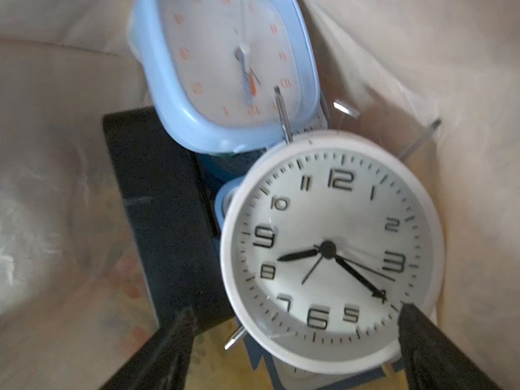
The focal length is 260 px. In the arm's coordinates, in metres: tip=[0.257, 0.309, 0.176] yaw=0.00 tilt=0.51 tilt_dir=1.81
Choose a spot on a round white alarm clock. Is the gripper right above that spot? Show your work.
Round white alarm clock: at (331, 251)
Spot straight below the gripper: (300, 291)
Offset right in the image ≈ 0.015 m
Offset up in the image ≈ 0.019 m
Image right, in the arm's axes = (cos(yaw), sin(yaw)) = (cos(0.00), sin(0.00)) = (1.000, 0.000)
Image up, in the arm's axes = (-sin(yaw), cos(yaw)) = (0.000, 1.000)
Move = offset right × image right + offset up × image up = 0.015 × (1.000, 0.000) + 0.019 × (0.000, 1.000) = (0.015, 0.019) m
New position = tip + move = (0.257, 0.309) + (0.015, 0.019) = (0.272, 0.328) m
Distance to move = √(0.015² + 0.019²) = 0.024 m
Lined up (within 0.02 m)? 0.024 ≥ 0.02, so no
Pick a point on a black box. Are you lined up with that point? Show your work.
Black box: at (163, 208)
Spot straight below the gripper: (300, 291)
Offset right in the image ≈ -0.089 m
Offset up in the image ≈ 0.035 m
Image right, in the arm's axes = (cos(yaw), sin(yaw)) = (cos(0.00), sin(0.00)) = (1.000, 0.000)
Image up, in the arm's axes = (-sin(yaw), cos(yaw)) = (0.000, 1.000)
Move = offset right × image right + offset up × image up = -0.089 × (1.000, 0.000) + 0.035 × (0.000, 1.000) = (-0.089, 0.035) m
New position = tip + move = (0.257, 0.309) + (-0.089, 0.035) = (0.168, 0.344) m
Distance to move = √((-0.089)² + 0.035²) = 0.096 m
Lined up (within 0.02 m)? 0.096 ≥ 0.02, so no
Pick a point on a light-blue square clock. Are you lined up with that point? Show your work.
Light-blue square clock: at (227, 53)
Spot straight below the gripper: (300, 291)
Offset right in the image ≈ -0.038 m
Offset up in the image ≈ 0.111 m
Image right, in the arm's axes = (cos(yaw), sin(yaw)) = (cos(0.00), sin(0.00)) = (1.000, 0.000)
Image up, in the arm's axes = (-sin(yaw), cos(yaw)) = (0.000, 1.000)
Move = offset right × image right + offset up × image up = -0.038 × (1.000, 0.000) + 0.111 × (0.000, 1.000) = (-0.038, 0.111) m
New position = tip + move = (0.257, 0.309) + (-0.038, 0.111) = (0.219, 0.420) m
Distance to move = √((-0.038)² + 0.111²) = 0.117 m
Lined up (within 0.02 m)? 0.117 ≥ 0.02, so no
